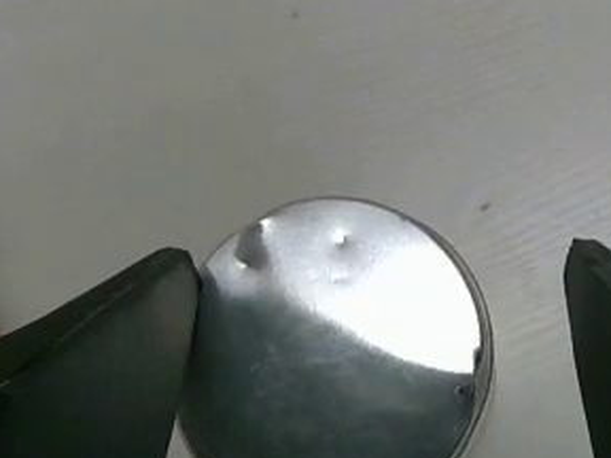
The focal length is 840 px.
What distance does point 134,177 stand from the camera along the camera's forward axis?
328mm

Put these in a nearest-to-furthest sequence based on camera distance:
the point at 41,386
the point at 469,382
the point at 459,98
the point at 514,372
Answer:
1. the point at 41,386
2. the point at 469,382
3. the point at 514,372
4. the point at 459,98

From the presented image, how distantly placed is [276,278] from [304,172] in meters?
0.16

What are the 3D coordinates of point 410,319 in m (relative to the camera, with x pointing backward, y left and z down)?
(-0.147, -0.019, 0.016)

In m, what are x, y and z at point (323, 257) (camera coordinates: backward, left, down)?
(-0.157, -0.004, 0.005)

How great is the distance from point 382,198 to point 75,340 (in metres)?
0.21

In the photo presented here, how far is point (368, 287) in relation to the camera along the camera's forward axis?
5.96 inches

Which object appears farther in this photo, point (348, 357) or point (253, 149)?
point (253, 149)

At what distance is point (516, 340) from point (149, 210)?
143 mm

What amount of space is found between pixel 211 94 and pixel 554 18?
0.447ft

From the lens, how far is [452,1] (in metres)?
0.32

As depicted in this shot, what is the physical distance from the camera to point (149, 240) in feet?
1.05

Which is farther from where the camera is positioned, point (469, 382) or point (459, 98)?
point (459, 98)

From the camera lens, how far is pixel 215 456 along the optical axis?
0.15m

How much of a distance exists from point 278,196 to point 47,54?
11.6 cm

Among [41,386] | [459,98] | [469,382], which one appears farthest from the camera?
[459,98]

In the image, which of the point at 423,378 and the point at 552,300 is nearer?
the point at 423,378

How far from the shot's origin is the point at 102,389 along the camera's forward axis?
110 millimetres

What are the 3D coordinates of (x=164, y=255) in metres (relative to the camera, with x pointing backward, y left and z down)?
(-0.143, 0.023, 0.004)

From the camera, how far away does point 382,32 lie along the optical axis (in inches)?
12.56

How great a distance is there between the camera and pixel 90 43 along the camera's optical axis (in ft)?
1.13

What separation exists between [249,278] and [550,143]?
175mm

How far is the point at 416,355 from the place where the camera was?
145 mm
